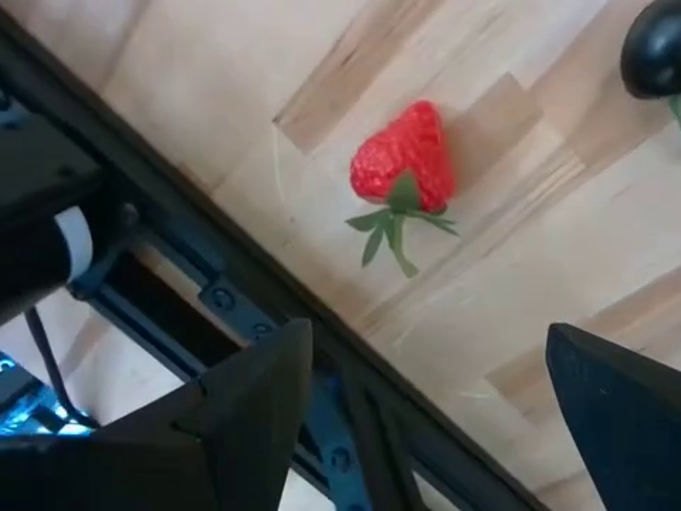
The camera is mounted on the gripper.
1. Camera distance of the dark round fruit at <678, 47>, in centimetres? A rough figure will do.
10
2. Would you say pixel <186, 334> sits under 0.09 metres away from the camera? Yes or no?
no
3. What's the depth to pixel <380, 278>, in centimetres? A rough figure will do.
19
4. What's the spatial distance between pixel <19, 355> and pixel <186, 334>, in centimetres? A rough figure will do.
15
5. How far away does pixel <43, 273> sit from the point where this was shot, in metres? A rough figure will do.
0.16
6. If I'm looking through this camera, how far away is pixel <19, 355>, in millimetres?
293
